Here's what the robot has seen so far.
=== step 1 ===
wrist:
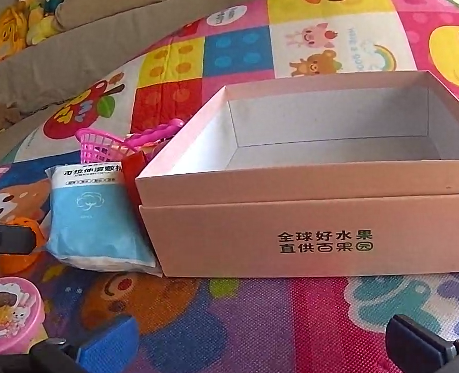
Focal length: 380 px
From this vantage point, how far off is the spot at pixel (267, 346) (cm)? 17.2 cm
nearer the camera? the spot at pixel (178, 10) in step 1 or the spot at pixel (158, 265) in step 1 the spot at pixel (158, 265) in step 1
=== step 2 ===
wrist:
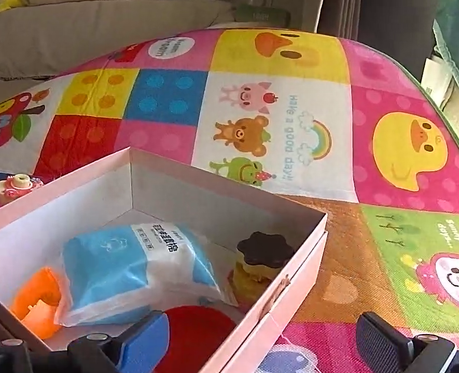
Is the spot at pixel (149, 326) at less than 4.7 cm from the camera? no
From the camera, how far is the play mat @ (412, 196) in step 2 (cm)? 45.0 cm
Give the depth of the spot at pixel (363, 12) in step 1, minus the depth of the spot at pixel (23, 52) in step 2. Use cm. -68.0 cm
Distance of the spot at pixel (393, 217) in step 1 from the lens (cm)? 17.4 cm
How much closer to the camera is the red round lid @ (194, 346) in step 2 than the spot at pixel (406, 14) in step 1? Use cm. 28.4 cm
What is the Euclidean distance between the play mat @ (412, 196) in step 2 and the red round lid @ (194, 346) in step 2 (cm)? 35.1 cm
